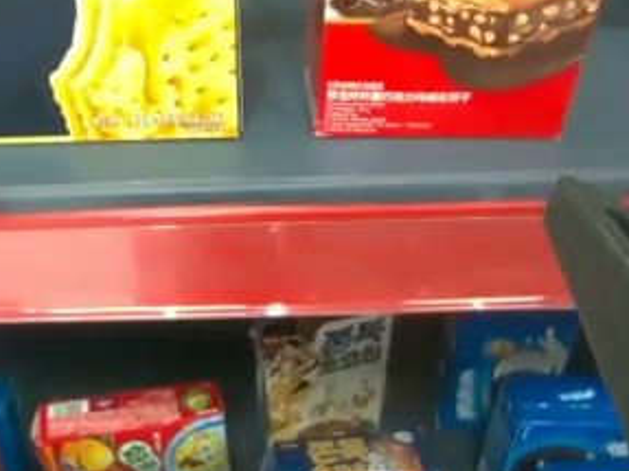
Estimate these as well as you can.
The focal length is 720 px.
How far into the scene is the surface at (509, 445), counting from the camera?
About 582mm
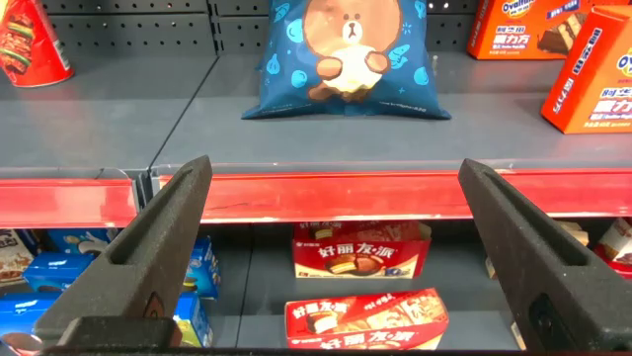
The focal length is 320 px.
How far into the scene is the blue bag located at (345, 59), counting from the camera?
About 312mm
